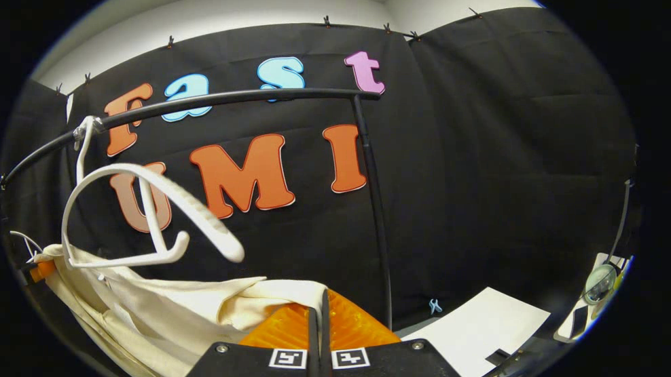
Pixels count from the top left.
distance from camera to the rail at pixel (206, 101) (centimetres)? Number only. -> 20.4
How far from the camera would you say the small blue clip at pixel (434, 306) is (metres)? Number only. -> 1.189
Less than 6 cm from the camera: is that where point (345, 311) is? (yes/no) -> No.
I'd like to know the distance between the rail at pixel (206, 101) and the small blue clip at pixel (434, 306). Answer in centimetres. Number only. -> 169.0
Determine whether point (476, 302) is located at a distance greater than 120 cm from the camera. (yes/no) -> No.
